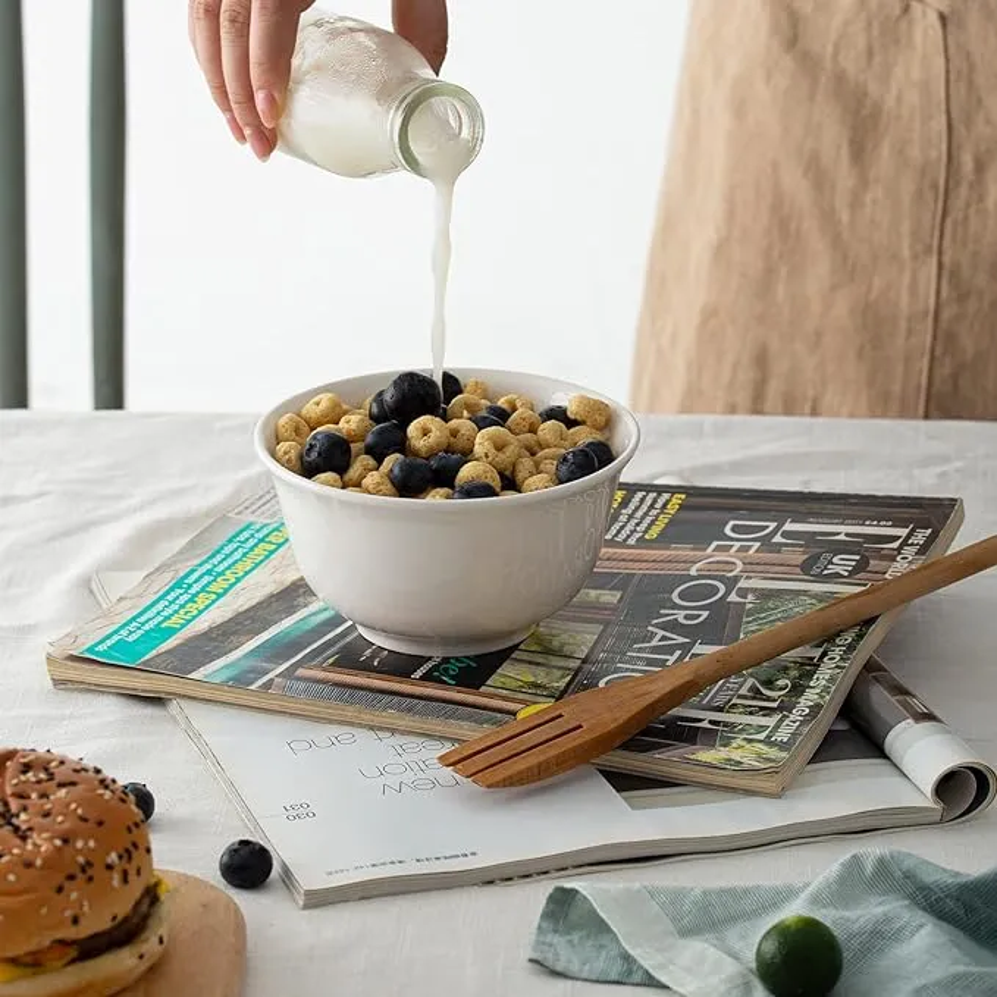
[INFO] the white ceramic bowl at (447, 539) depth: 933 millimetres.
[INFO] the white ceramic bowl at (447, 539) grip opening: 116 millimetres.
